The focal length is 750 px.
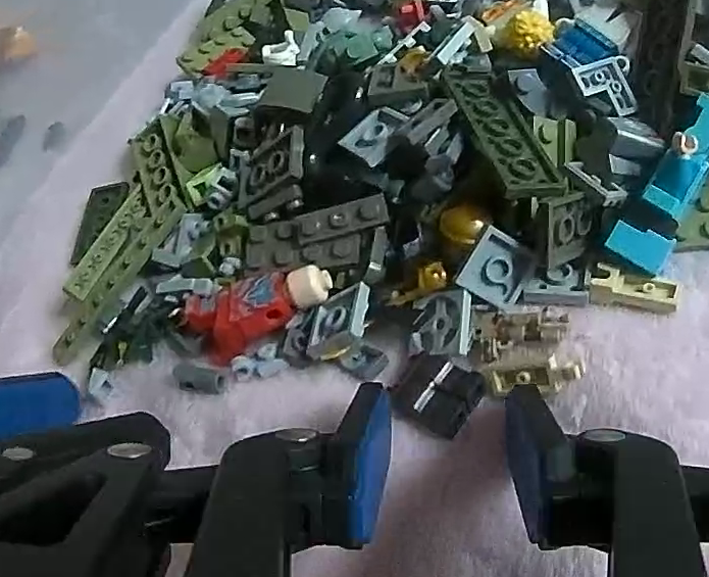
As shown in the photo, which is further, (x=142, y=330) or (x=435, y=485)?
(x=142, y=330)

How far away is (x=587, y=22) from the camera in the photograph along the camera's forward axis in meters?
0.197

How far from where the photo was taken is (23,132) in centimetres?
29.3

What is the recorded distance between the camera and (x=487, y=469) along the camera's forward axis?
6.63 inches

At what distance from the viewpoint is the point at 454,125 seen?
19.3 cm

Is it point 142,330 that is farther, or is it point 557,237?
point 142,330

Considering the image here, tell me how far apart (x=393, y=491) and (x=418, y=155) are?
0.276 ft

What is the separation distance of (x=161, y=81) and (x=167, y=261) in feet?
0.412

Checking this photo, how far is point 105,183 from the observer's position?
0.943ft

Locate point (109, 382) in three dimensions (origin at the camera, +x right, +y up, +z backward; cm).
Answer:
(-7.4, -2.9, -21.9)

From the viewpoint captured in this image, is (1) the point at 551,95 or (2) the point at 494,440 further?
(1) the point at 551,95

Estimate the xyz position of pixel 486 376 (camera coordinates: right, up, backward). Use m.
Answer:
(0.031, -0.021, -0.177)

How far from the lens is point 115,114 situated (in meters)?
0.319

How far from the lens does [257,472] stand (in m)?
0.090

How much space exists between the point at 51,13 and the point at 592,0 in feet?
0.708

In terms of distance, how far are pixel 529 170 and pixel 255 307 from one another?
3.08 inches

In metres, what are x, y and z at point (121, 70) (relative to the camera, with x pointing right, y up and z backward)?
(-0.111, 0.099, -0.336)

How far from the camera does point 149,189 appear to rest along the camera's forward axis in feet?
0.843

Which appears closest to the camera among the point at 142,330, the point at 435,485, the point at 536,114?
the point at 435,485

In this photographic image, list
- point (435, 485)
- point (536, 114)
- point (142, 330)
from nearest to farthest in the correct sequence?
point (435, 485), point (536, 114), point (142, 330)

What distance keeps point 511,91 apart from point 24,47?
0.660ft

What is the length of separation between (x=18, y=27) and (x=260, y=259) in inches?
6.30

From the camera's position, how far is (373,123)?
0.205 m
